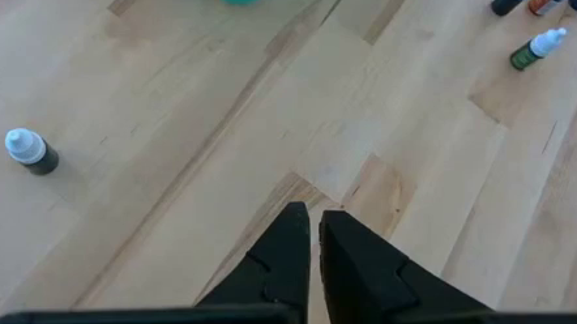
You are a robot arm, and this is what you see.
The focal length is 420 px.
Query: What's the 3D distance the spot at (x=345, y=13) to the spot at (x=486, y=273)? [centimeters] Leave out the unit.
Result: 22.7
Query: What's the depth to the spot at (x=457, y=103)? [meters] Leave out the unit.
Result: 0.345
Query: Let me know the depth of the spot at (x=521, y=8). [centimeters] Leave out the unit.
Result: 39.3
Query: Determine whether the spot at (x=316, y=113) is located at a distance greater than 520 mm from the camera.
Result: nope
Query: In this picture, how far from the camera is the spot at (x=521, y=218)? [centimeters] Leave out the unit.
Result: 32.8
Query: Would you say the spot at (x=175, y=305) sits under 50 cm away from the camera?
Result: yep
